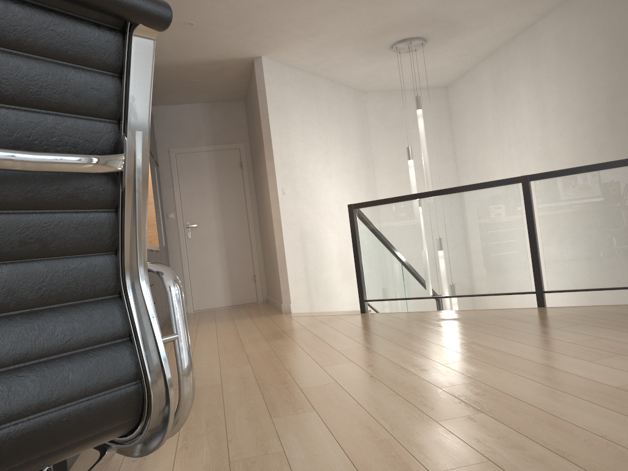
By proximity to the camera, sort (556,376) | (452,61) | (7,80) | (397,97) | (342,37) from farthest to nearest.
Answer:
(397,97)
(452,61)
(342,37)
(556,376)
(7,80)

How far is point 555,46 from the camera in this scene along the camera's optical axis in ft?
17.8

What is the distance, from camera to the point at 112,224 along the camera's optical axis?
2.36ft

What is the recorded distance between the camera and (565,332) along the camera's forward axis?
3118 millimetres

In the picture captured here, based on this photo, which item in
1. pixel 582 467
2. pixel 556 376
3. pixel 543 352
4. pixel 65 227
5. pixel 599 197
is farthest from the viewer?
pixel 599 197

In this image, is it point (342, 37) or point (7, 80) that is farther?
point (342, 37)

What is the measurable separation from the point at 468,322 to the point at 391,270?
1108 millimetres

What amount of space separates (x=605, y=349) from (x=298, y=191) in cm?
385

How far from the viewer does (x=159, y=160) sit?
23.0 ft

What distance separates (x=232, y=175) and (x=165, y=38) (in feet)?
8.04

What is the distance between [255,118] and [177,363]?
224 inches

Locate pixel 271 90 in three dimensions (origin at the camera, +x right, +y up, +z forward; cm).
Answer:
(-45, 154, 577)

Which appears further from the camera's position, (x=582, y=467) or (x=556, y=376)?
(x=556, y=376)

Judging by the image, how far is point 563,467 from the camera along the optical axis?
1.44 meters

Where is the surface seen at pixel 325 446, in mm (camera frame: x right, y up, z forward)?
(37, -696, 1797)

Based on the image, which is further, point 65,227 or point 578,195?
point 578,195

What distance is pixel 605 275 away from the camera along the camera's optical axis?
3.86 metres

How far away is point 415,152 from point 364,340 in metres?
4.60

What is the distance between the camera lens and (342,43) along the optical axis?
5.61 meters

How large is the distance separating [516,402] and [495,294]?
2.39 meters

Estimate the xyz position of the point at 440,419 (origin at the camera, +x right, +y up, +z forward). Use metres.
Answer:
(0.45, -0.65, 1.91)

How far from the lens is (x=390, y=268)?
4792 mm

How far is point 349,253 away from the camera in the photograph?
6.74m
